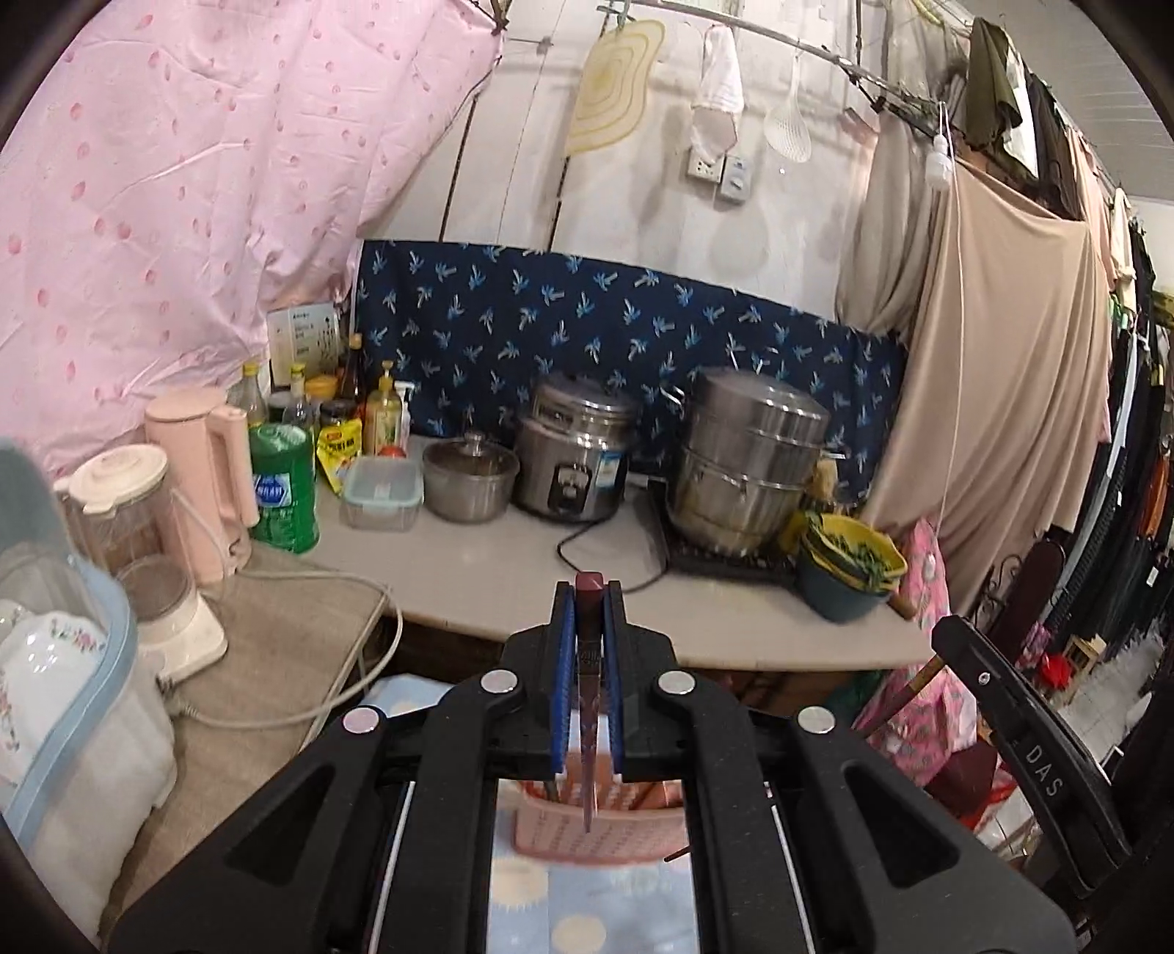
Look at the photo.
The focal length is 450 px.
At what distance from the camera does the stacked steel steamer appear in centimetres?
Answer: The camera is 74.1 cm from the stacked steel steamer.
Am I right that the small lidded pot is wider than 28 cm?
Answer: No
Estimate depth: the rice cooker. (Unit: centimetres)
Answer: Around 83.1 cm.
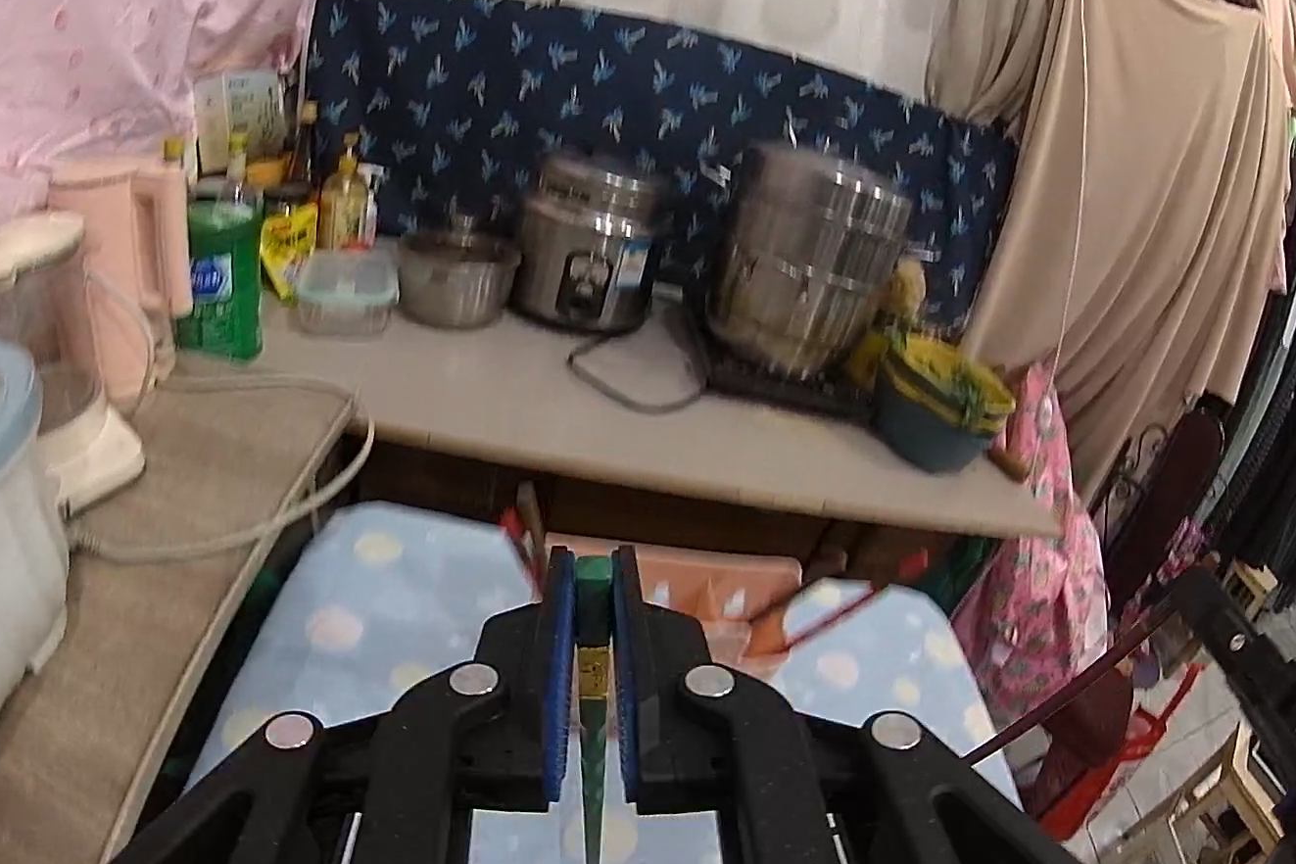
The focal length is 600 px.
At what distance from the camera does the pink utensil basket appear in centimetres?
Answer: The camera is 41.4 cm from the pink utensil basket.
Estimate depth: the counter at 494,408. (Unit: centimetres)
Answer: Around 71.6 cm.
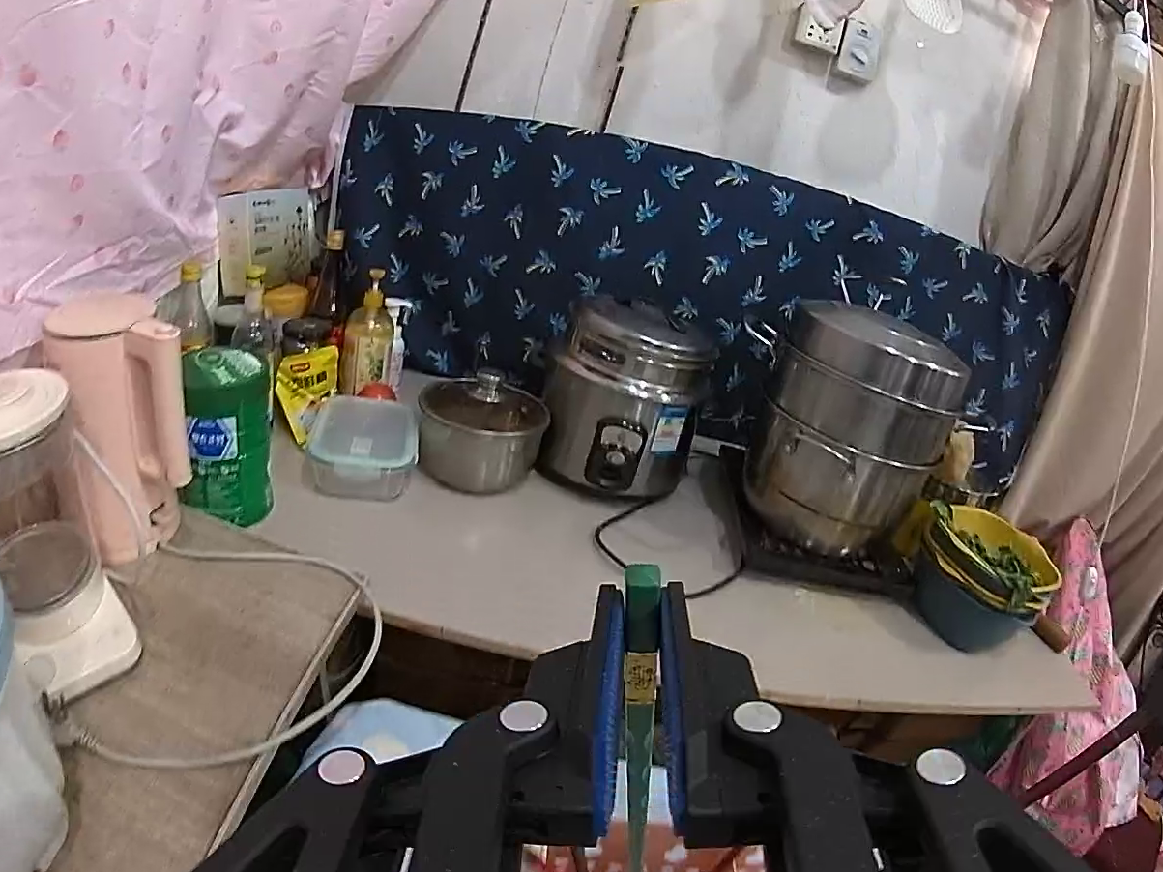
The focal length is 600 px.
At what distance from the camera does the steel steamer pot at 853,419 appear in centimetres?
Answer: The camera is 72.3 cm from the steel steamer pot at 853,419.
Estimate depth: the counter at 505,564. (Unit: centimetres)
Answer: Around 68.7 cm.
